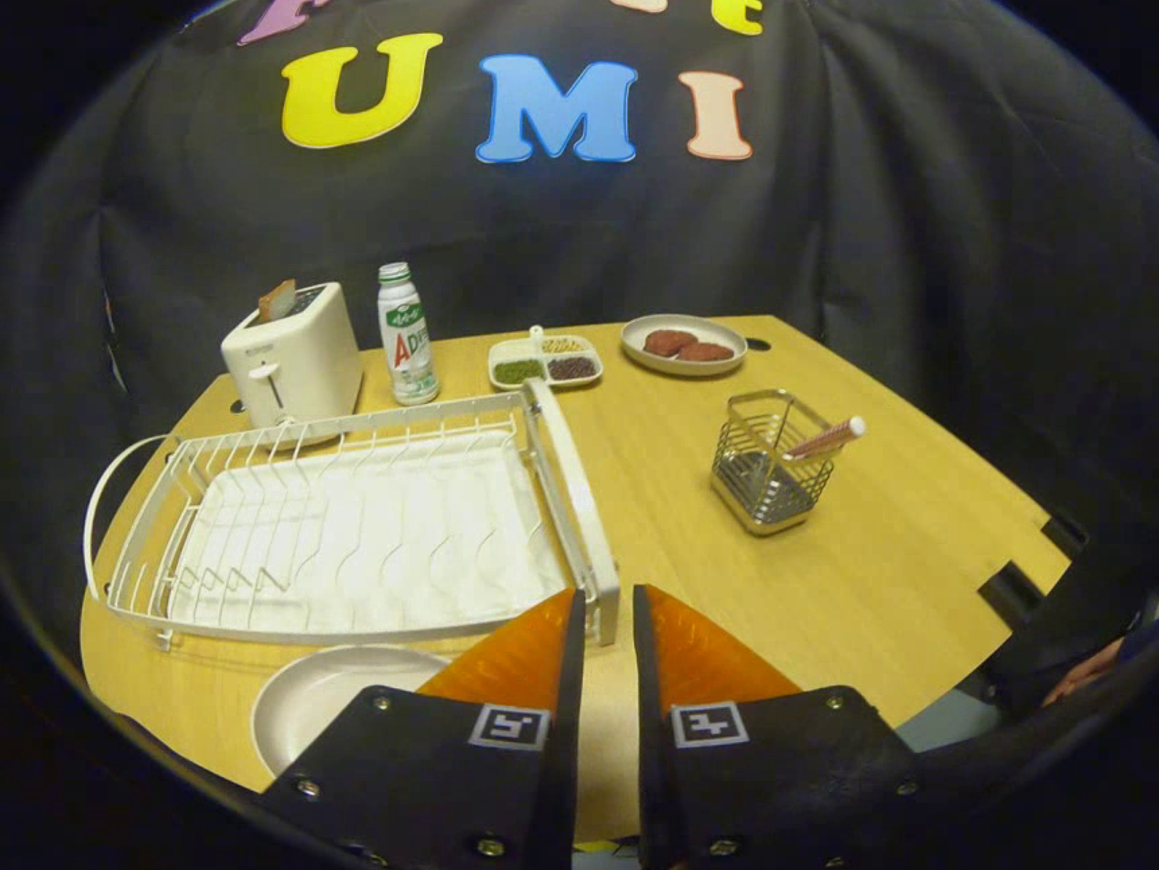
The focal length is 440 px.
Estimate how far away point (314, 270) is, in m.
0.651
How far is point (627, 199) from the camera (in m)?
0.815
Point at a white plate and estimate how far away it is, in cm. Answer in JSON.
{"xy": [665, 321], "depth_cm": 72.0}
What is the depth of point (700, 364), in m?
0.575
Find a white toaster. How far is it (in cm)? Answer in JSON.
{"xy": [295, 365], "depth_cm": 36.7}
